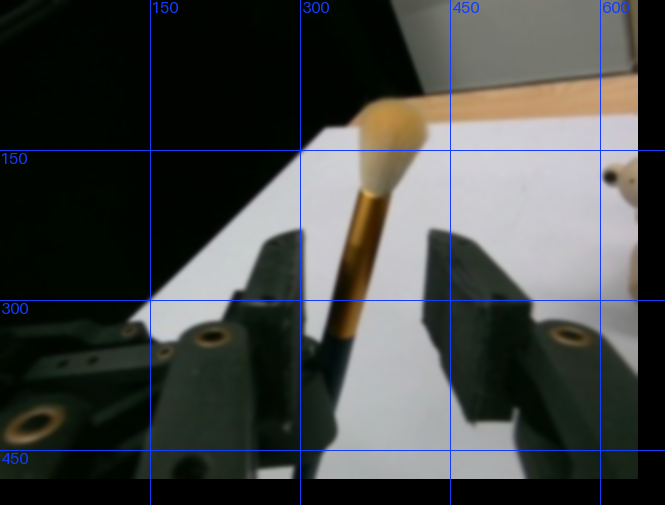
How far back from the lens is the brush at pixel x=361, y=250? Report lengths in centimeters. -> approx. 9.4 centimeters
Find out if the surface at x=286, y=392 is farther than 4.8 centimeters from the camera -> yep
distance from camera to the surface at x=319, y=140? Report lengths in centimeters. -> approx. 63.4 centimeters
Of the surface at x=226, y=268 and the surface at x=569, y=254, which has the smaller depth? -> the surface at x=569, y=254
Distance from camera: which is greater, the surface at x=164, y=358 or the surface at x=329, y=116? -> the surface at x=329, y=116
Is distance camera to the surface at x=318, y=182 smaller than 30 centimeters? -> nope
